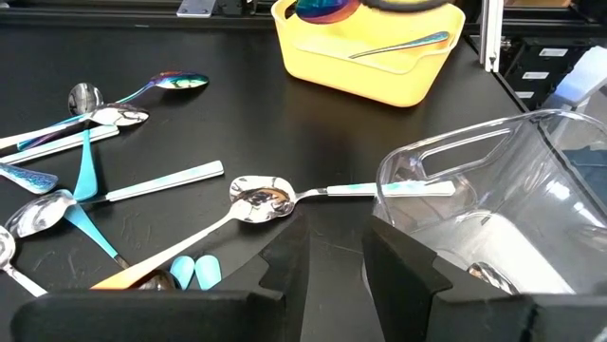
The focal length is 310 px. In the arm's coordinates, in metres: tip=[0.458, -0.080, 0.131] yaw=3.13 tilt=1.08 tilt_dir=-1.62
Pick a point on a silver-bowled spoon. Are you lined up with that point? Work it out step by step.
Silver-bowled spoon: pixel (7, 241)
Spot straight below the gripper: (310, 331)
Offset right in the image ≈ -0.229 m
Offset up in the image ≈ 0.056 m
Image right, in the arm's axes = (cos(yaw), sin(yaw)) = (cos(3.13), sin(3.13)) = (-1.000, 0.012)
Image up, in the arm's axes = (-sin(yaw), cos(yaw)) = (-0.012, -1.000)
Move = offset right × image right + offset up × image up = -0.229 × (-1.000, 0.012) + 0.056 × (-0.012, -1.000) = (0.228, -0.059) m
New position = tip + move = (0.458, -0.080) + (0.228, -0.059) = (0.686, -0.139) m
Distance to move = √(0.228² + (-0.059)²) = 0.236 m
Lined up (within 0.02 m)? 0.236 ≥ 0.02, so no
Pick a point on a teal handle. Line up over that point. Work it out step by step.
Teal handle: pixel (77, 217)
Spot straight below the gripper: (310, 331)
Offset right in the image ≈ -0.191 m
Offset up in the image ≈ 0.082 m
Image right, in the arm's axes = (cos(yaw), sin(yaw)) = (cos(3.13), sin(3.13)) = (-1.000, 0.012)
Image up, in the arm's axes = (-sin(yaw), cos(yaw)) = (-0.012, -1.000)
Move = offset right × image right + offset up × image up = -0.191 × (-1.000, 0.012) + 0.082 × (-0.012, -1.000) = (0.190, -0.084) m
New position = tip + move = (0.458, -0.080) + (0.190, -0.084) = (0.648, -0.164) m
Distance to move = √(0.190² + (-0.084)²) = 0.208 m
Lined up before the move (within 0.02 m)? 0.208 ≥ 0.02, so no
